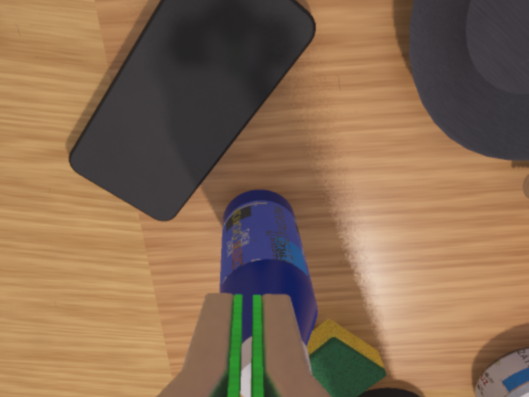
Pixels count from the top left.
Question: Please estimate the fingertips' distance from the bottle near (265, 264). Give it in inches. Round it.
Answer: 4 in from the fingertips.

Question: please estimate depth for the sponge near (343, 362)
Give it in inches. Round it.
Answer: 12 in.

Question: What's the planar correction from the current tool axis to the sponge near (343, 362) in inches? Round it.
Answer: Move the gripper 3 in to the right and 7 in down.

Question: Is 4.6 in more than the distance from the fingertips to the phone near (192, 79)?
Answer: no

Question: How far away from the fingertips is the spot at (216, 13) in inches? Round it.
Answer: 7 in away.

